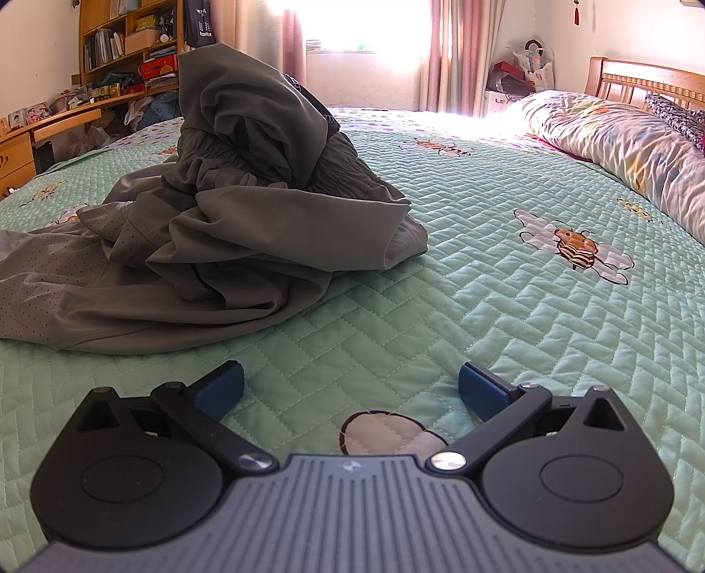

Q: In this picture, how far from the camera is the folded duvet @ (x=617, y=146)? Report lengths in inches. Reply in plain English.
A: Measured from the camera, the folded duvet @ (x=617, y=146) is 21.7 inches away.
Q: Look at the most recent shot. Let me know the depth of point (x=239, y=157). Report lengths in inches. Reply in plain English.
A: The distance between the lens and point (x=239, y=157) is 7.7 inches.
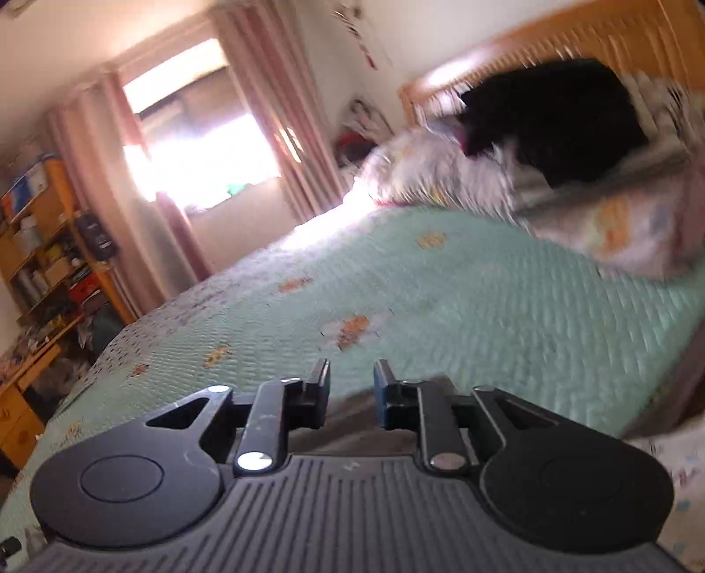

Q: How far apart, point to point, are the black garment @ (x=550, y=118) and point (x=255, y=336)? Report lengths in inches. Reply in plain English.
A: Taking depth into account, the black garment @ (x=550, y=118) and point (x=255, y=336) are 26.7 inches apart.
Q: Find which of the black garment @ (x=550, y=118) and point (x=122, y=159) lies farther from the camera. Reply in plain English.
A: Between the black garment @ (x=550, y=118) and point (x=122, y=159), the greater distance from the camera belongs to point (x=122, y=159).
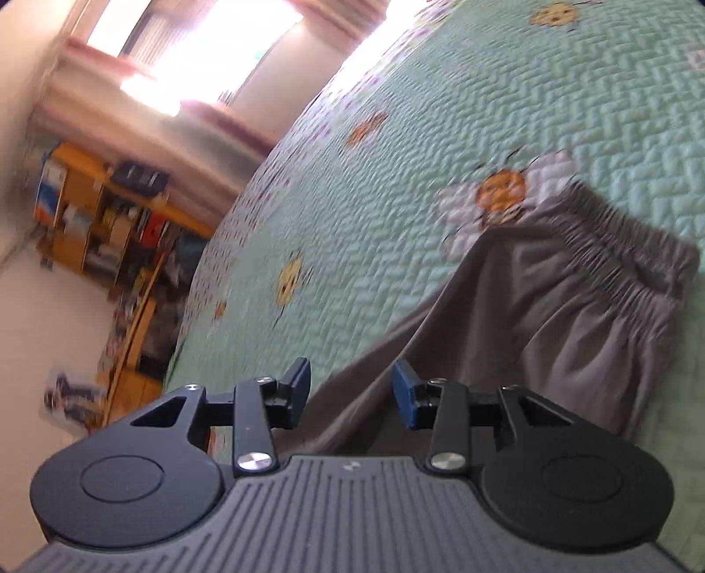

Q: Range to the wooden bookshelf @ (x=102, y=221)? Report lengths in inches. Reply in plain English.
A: In camera coordinates, the wooden bookshelf @ (x=102, y=221) has a depth of 77.3 inches.
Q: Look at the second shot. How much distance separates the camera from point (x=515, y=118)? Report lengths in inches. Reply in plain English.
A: Relative to the camera, point (x=515, y=118) sits at a depth of 16.7 inches.
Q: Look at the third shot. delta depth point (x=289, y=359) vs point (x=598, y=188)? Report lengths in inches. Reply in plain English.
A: Depth-wise, point (x=289, y=359) exceeds point (x=598, y=188) by 9.0 inches.
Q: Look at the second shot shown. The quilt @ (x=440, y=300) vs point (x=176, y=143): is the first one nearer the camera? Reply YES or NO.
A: YES
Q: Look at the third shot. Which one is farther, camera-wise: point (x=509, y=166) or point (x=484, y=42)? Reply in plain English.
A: Of point (x=509, y=166) and point (x=484, y=42), the camera is farther from point (x=484, y=42).
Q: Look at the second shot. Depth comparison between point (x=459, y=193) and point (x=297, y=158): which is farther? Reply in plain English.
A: Between point (x=459, y=193) and point (x=297, y=158), the greater distance from the camera belongs to point (x=297, y=158).
